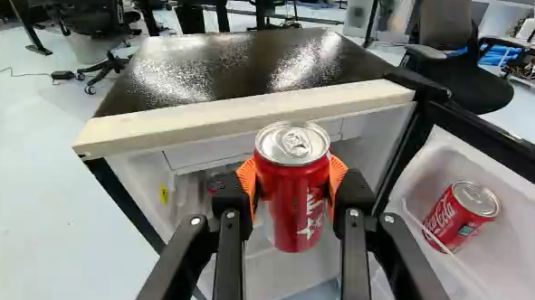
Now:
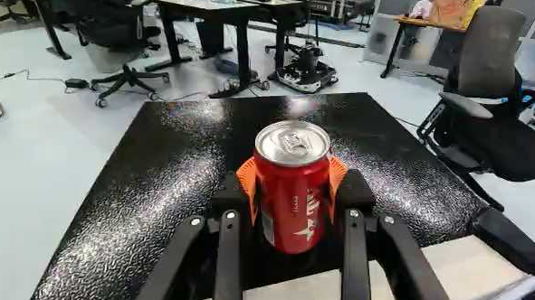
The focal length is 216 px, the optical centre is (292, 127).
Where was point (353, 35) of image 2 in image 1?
[333, 13]
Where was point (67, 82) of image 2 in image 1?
[53, 75]
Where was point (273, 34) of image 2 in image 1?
[254, 17]
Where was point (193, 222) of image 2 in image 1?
on the gripper
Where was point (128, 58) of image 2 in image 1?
[111, 46]
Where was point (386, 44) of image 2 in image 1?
[364, 17]
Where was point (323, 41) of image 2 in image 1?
[303, 20]
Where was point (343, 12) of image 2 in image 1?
out of view
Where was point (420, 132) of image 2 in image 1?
hidden
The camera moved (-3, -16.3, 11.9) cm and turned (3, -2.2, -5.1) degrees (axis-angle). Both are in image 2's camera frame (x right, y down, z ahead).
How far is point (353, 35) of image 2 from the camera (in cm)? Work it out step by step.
Match in image 1: (333, 13)
Lens distortion: small
Without the rotation = (333, 13) rotated by (-3, 2.2, 5.1) degrees = (350, 30)
Disparity in y = 30 − 35 = -5 px, too small to triangulate
Depth by eye ≈ 468.4 cm
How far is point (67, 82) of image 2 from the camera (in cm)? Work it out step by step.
Match in image 1: (53, 75)
Lens distortion: too large to triangulate
Depth by eye ≈ 195.3 cm
